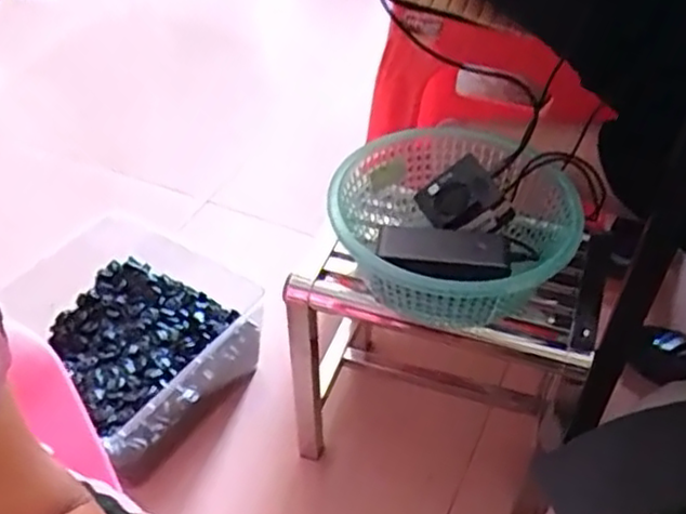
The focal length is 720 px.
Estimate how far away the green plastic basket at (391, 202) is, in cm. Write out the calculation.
Edges: (329, 220), (585, 220)
Actual span ≈ 25.8 cm
Apparent span = 585 - 329 = 256 px
Depth = focal length · actual span / apparent span = 720 · 25.8 / 256 = 72.6 cm
